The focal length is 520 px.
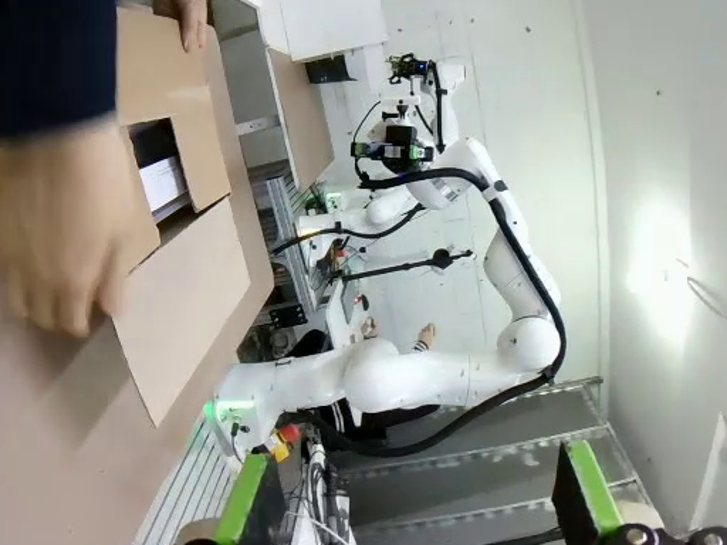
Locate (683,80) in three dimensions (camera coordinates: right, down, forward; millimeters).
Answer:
(1508, -940, 2004)

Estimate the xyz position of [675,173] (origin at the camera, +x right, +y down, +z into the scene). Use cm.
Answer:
(161.5, -53.6, 231.6)

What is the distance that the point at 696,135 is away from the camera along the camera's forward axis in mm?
2023

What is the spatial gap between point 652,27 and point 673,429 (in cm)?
235.4

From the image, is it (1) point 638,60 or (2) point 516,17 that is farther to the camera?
(2) point 516,17

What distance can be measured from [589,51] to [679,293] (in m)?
1.687

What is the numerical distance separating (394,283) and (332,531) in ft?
8.130

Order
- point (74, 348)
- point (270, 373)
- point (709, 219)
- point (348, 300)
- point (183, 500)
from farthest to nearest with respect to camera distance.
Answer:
point (348, 300), point (709, 219), point (270, 373), point (183, 500), point (74, 348)

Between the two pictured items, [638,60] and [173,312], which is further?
[638,60]

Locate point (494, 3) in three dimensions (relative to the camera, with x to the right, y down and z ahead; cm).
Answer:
(84.2, -177.4, 299.3)

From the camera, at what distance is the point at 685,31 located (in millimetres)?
1866

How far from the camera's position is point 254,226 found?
109.7cm

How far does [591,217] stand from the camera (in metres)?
3.425

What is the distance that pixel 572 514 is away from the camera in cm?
11.0

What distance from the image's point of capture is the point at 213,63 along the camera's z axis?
0.958 meters

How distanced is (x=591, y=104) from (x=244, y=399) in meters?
3.122

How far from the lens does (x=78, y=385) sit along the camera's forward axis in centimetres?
44.0

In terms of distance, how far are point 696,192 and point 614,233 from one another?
1.219 metres

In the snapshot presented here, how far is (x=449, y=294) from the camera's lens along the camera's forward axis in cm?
364.8

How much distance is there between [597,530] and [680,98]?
103.81 inches

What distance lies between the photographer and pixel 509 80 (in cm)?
316.9

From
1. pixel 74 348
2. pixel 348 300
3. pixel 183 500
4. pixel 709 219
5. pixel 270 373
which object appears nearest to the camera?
pixel 74 348

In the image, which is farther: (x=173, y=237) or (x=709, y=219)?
(x=709, y=219)
